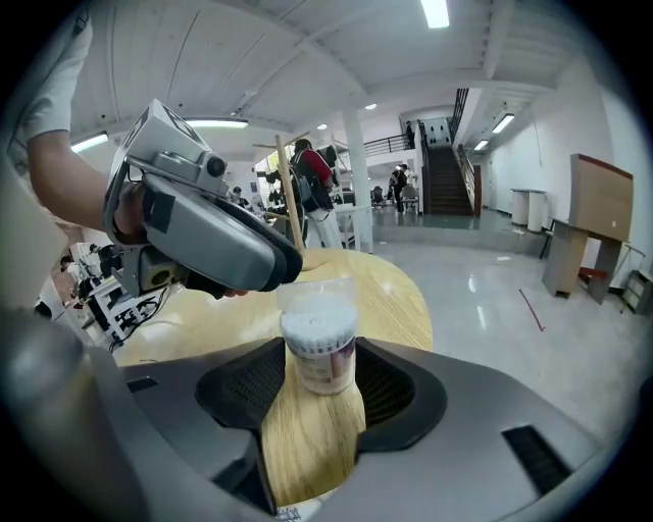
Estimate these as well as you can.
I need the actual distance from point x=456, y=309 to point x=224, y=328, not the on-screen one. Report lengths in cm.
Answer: 154.9 centimetres
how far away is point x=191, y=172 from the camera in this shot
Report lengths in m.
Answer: 0.092 metres
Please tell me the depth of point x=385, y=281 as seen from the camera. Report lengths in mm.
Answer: 274 millimetres
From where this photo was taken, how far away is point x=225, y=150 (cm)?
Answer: 308.8 centimetres
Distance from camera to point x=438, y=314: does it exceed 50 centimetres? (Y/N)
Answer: Y
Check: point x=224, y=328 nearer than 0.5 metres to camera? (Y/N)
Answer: Y
